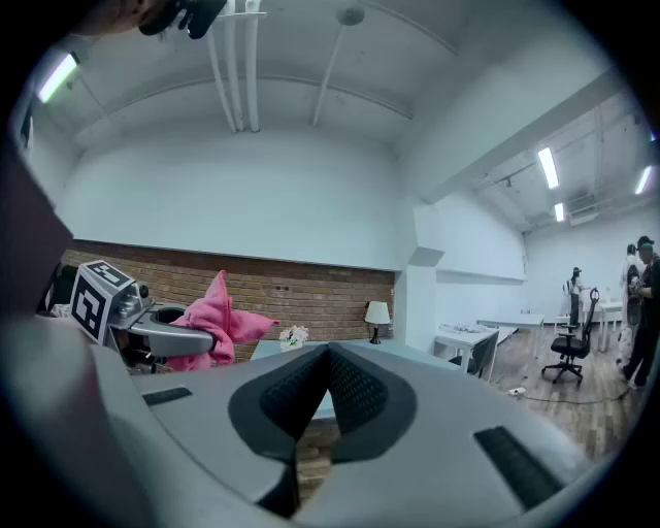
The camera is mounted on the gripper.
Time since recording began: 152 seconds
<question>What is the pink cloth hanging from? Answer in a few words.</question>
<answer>The gripper on the left</answer>
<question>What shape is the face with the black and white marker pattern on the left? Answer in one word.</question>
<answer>Square</answer>
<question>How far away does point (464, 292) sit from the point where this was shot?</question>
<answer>About 1.79 m.</answer>
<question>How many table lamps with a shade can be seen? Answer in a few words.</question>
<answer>One table lamp</answer>
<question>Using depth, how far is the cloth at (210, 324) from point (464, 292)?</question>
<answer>About 2.65 m.</answer>
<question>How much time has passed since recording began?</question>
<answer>152 seconds have passed since recording began.</answer>
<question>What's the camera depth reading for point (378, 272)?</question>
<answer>About 1.49 m.</answer>
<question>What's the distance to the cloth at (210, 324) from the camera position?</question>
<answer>About 0.16 m.</answer>
